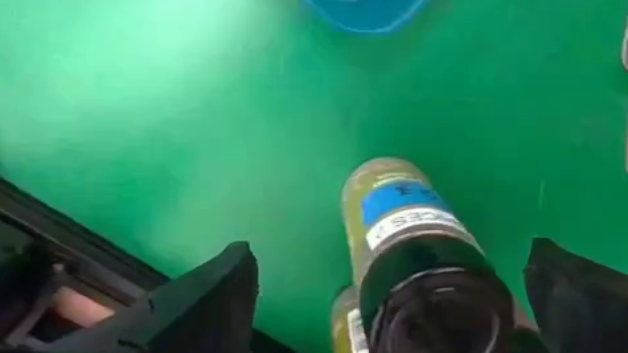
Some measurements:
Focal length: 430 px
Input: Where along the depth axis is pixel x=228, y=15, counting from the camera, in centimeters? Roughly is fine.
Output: 19cm.
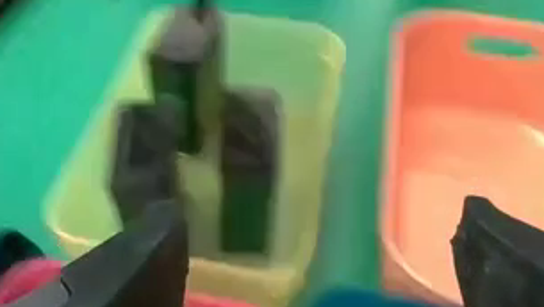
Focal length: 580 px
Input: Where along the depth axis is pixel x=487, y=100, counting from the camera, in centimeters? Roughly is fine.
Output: 41cm.
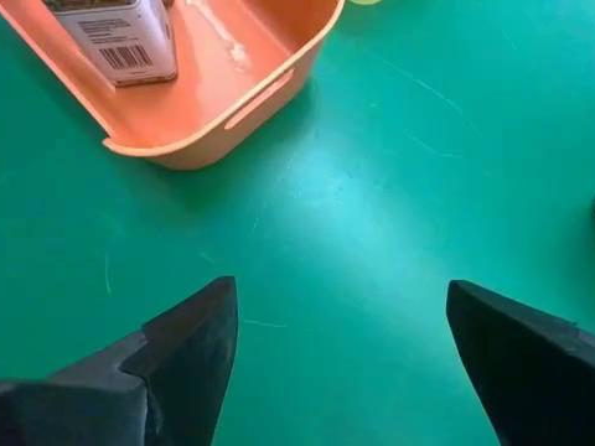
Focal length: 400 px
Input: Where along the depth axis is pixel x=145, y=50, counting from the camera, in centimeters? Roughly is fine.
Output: 23cm.
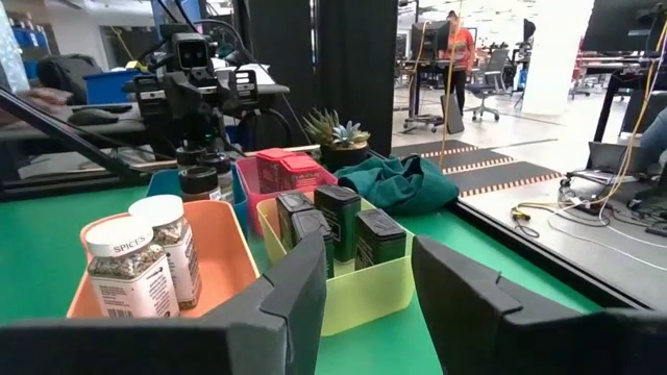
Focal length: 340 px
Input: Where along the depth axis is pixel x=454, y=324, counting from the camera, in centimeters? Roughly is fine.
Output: 7cm.
